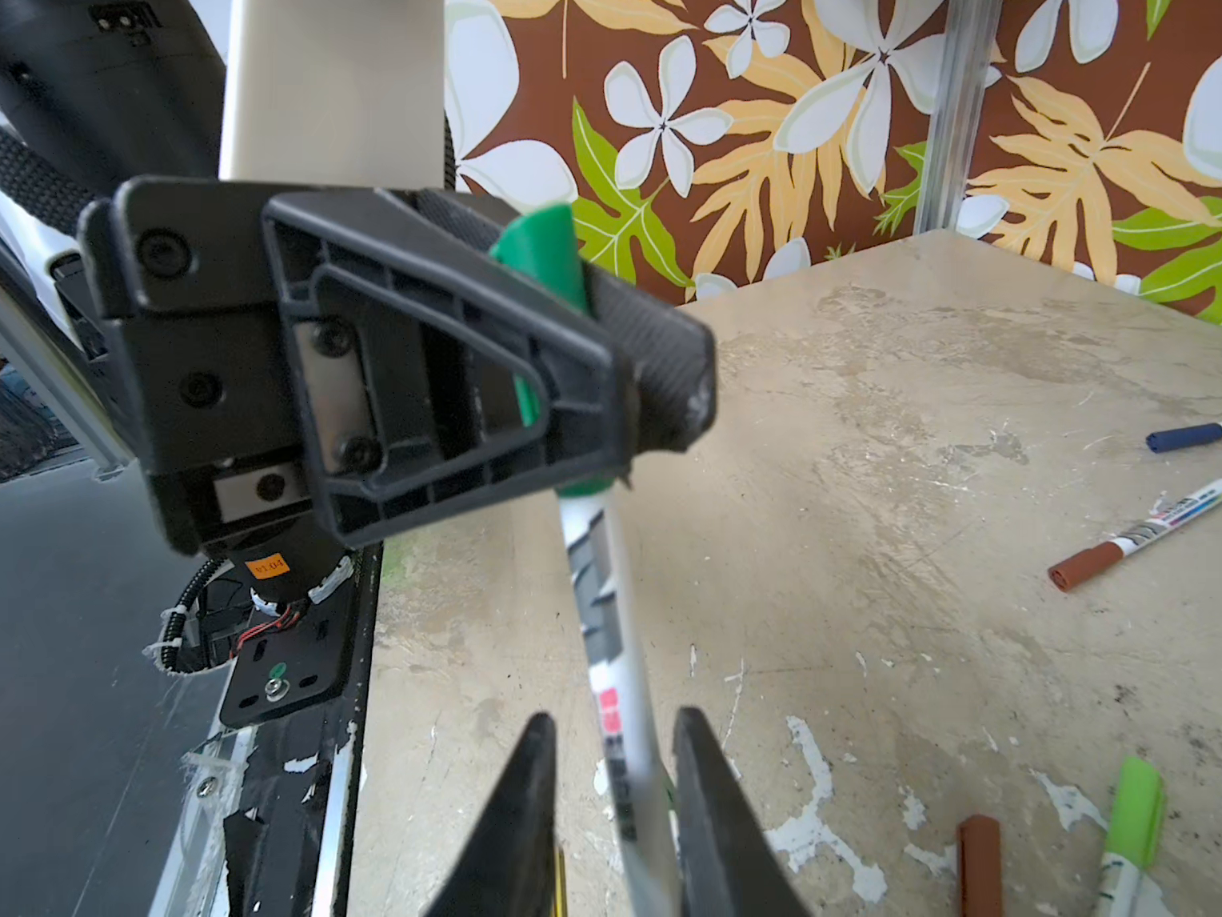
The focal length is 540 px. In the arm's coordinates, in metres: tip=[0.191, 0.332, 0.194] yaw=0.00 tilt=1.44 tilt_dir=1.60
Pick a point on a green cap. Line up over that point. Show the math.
Green cap: at (1140, 785)
Where the gripper would land: (602, 741)
Gap right in the picture: about 0.194 m
Gap up in the picture: about 0.054 m (as if seen from straight overhead; perspective puts the point's pixel below the landing spot)
Picture right, in the arm's axes = (cos(yaw), sin(yaw)) = (cos(0.00), sin(0.00)) = (1.000, 0.000)
Picture up, in the arm's axes = (-sin(yaw), cos(yaw)) = (0.000, 1.000)
Move = gap right * picture right + gap up * picture up = 0.194 * (1.000, 0.000) + 0.054 * (0.000, 1.000) = (0.194, 0.054) m
Goal = tip + move = (0.191, 0.332) + (0.194, 0.054) = (0.385, 0.386) m
Distance to move = sqrt(0.194^2 + 0.054^2) = 0.201 m
Lined up to begin with (within 0.02 m)? 0.201 >= 0.02, so no
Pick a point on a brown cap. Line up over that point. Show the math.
Brown cap: at (1098, 558)
Where the gripper would land: (602, 741)
Gap right in the picture: about 0.249 m
Gap up in the picture: about 0.157 m
Picture right, in the arm's axes = (cos(yaw), sin(yaw)) = (cos(0.00), sin(0.00)) = (1.000, 0.000)
Picture up, in the arm's axes = (-sin(yaw), cos(yaw)) = (0.000, 1.000)
Move = gap right * picture right + gap up * picture up = 0.249 * (1.000, 0.000) + 0.157 * (0.000, 1.000) = (0.249, 0.157) m
Goal = tip + move = (0.191, 0.332) + (0.249, 0.157) = (0.440, 0.489) m
Distance to move = sqrt(0.249^2 + 0.157^2) = 0.294 m
Lined up to begin with (within 0.02 m)? 0.294 >= 0.02, so no
